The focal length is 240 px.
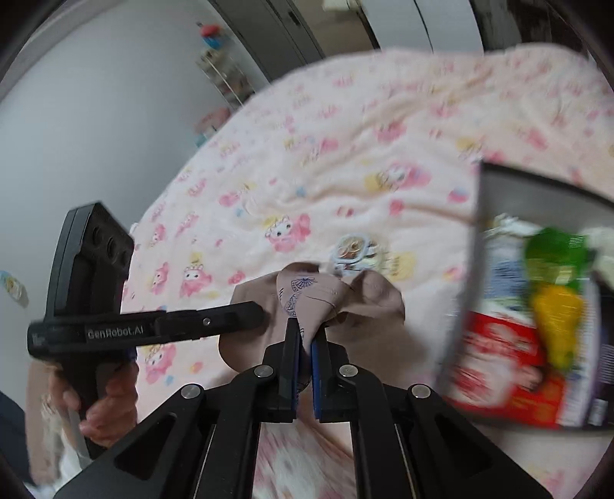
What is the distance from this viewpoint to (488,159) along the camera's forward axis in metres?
0.269

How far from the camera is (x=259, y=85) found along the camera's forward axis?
2.055m

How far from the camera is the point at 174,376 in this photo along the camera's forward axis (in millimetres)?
300

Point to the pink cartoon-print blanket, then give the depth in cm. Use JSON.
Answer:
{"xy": [345, 153], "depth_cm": 41.1}

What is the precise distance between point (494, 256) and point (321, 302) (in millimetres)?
198

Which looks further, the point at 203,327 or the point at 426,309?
the point at 426,309

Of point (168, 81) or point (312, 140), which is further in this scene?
point (168, 81)

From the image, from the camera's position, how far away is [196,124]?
5.838 feet

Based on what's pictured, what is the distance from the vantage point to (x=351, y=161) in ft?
1.313

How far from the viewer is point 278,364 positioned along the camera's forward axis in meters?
0.089

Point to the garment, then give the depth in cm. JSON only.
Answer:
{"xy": [330, 294], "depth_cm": 12.6}

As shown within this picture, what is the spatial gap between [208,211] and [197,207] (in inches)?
3.11

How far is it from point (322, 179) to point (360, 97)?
366 millimetres

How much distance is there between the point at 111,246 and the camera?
141 mm

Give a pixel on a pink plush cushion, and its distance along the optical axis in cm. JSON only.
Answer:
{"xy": [307, 460], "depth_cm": 17.4}

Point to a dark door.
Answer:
(269, 38)

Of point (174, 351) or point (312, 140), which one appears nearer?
point (174, 351)

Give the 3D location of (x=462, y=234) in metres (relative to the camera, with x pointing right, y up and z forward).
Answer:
(0.198, 0.037, 0.250)

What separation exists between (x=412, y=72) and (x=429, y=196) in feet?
1.855

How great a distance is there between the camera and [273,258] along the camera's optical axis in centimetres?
36.4

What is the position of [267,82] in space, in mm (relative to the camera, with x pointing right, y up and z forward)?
(-433, 2055, 2100)

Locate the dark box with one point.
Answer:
[538, 192]
